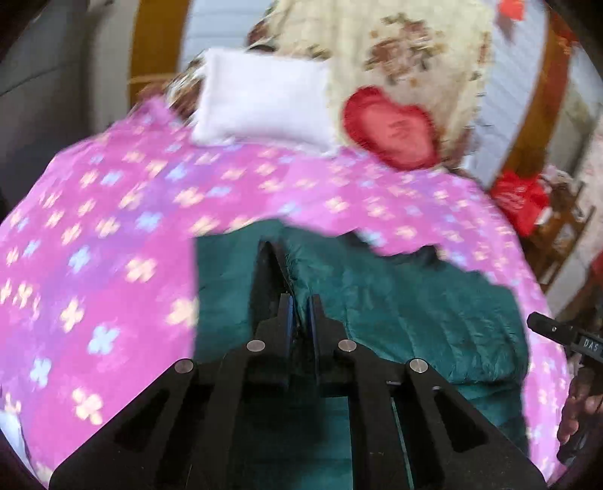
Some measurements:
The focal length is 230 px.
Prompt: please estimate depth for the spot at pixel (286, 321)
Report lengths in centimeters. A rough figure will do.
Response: Roughly 9 cm.

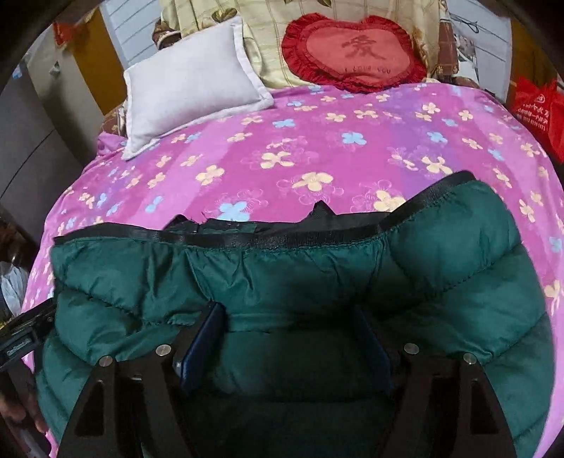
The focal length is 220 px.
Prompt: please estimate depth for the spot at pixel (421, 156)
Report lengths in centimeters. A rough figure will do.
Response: Roughly 24 cm.

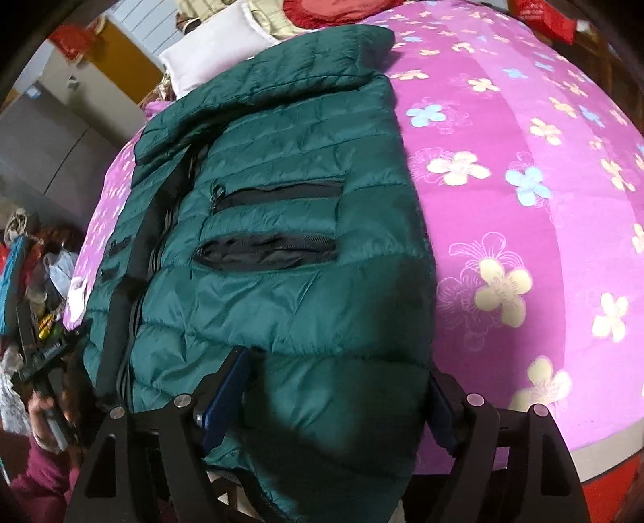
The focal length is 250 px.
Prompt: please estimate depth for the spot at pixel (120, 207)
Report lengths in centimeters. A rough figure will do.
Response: Roughly 43 cm.

